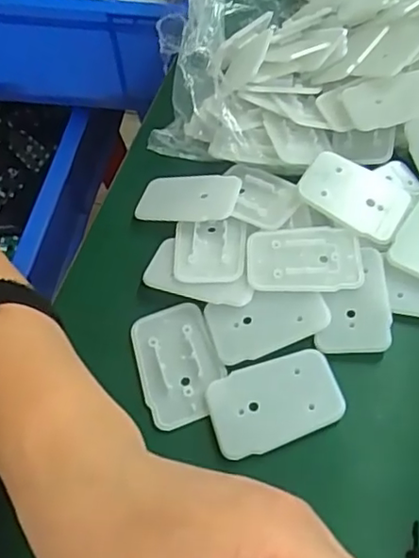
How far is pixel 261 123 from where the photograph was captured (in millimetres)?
414

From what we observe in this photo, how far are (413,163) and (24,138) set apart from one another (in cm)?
50.5

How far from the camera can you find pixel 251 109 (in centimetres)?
41.9

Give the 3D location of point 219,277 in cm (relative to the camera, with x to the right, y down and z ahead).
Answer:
(0.6, -0.2, 36.1)

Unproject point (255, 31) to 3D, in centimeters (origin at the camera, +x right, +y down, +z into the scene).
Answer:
(3.5, -19.2, 43.8)

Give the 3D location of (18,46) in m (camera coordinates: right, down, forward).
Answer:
(-0.189, -0.230, 0.577)

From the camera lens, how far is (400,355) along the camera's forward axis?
0.33 metres

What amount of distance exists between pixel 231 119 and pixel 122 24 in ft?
0.65

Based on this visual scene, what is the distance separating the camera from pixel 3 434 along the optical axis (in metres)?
0.21

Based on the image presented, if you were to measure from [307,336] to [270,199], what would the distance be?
96 millimetres

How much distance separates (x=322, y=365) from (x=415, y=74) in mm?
205

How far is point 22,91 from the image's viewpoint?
0.63 m

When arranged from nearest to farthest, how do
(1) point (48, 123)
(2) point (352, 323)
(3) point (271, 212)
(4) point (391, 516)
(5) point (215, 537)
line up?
(5) point (215, 537) < (4) point (391, 516) < (2) point (352, 323) < (3) point (271, 212) < (1) point (48, 123)

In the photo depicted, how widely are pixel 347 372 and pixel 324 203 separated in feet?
0.35

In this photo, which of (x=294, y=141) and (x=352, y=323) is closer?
(x=352, y=323)

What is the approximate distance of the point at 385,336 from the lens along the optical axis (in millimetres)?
334

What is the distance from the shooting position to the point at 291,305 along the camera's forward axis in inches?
13.71

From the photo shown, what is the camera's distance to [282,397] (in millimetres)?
325

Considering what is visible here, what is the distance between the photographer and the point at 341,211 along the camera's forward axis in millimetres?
365

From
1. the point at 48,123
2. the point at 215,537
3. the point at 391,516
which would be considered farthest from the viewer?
the point at 48,123

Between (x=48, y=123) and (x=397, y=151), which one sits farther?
(x=48, y=123)

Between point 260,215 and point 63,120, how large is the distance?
42.3cm

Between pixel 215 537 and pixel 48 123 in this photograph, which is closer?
pixel 215 537
